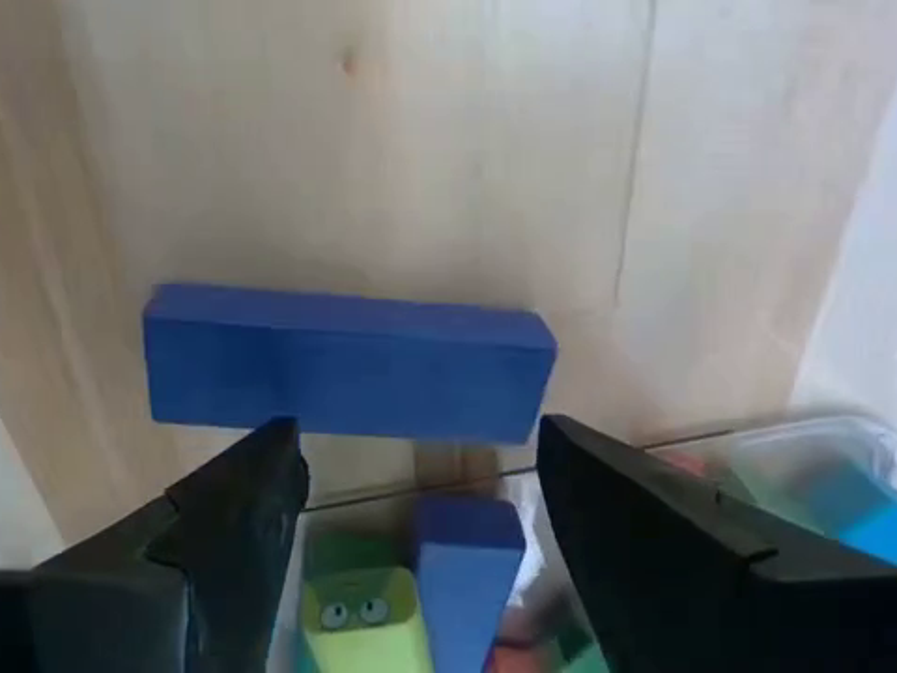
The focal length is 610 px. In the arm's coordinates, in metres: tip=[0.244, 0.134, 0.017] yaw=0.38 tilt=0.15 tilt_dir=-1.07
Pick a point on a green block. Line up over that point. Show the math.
Green block: at (361, 608)
Spot straight below the gripper: (426, 410)
Error right in the image ≈ -0.012 m
Error up in the image ≈ -0.049 m
Image right, in the arm's axes = (cos(yaw), sin(yaw)) = (cos(0.38), sin(0.38)) = (0.929, 0.371)
Image up, in the arm's axes = (-sin(yaw), cos(yaw)) = (-0.371, 0.929)
Move = error right × image right + error up × image up = -0.012 × (0.929, 0.371) + (-0.049) × (-0.371, 0.929) = (0.007, -0.050) m
New position = tip + move = (0.244, 0.134) + (0.007, -0.050) = (0.251, 0.084) m
Length of the move = √(0.007² + (-0.050)²) = 0.050 m
Lined up to begin with (within 0.02 m)? 0.050 ≥ 0.02, so no
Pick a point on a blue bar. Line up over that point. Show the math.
Blue bar: at (346, 365)
Spot straight below the gripper: (426, 410)
Error right in the image ≈ -0.015 m
Error up in the image ≈ 0.010 m
Image right, in the arm's axes = (cos(yaw), sin(yaw)) = (cos(0.38), sin(0.38)) = (0.929, 0.371)
Image up, in the arm's axes = (-sin(yaw), cos(yaw)) = (-0.371, 0.929)
Move = error right × image right + error up × image up = -0.015 × (0.929, 0.371) + 0.010 × (-0.371, 0.929) = (-0.018, 0.004) m
New position = tip + move = (0.244, 0.134) + (-0.018, 0.004) = (0.226, 0.138) m
Length of the move = √((-0.018)² + 0.004²) = 0.018 m
Lined up to begin with (within 0.02 m)? 0.018 < 0.02, so yes
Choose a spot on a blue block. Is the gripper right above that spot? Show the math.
Blue block: at (464, 559)
Spot straight below the gripper: (426, 410)
Error right in the image ≈ 0.010 m
Error up in the image ≈ -0.040 m
Image right, in the arm's axes = (cos(yaw), sin(yaw)) = (cos(0.38), sin(0.38)) = (0.929, 0.371)
Image up, in the arm's axes = (-sin(yaw), cos(yaw)) = (-0.371, 0.929)
Move = error right × image right + error up × image up = 0.010 × (0.929, 0.371) + (-0.040) × (-0.371, 0.929) = (0.024, -0.033) m
New position = tip + move = (0.244, 0.134) + (0.024, -0.033) = (0.268, 0.101) m
Length of the move = √(0.024² + (-0.033)²) = 0.041 m
Lined up (within 0.02 m)? 0.041 ≥ 0.02, so no
